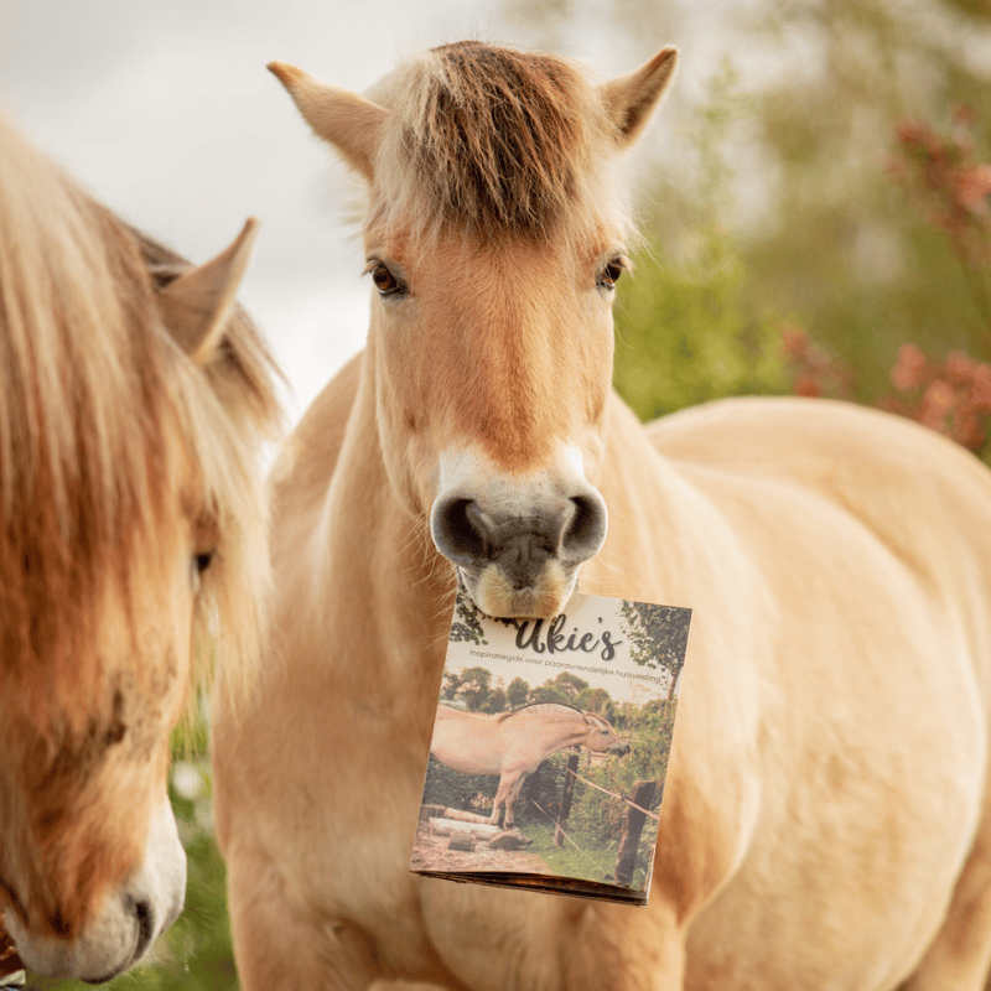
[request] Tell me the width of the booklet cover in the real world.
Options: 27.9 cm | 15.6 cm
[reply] 15.6 cm
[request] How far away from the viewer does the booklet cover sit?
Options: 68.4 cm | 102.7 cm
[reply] 102.7 cm
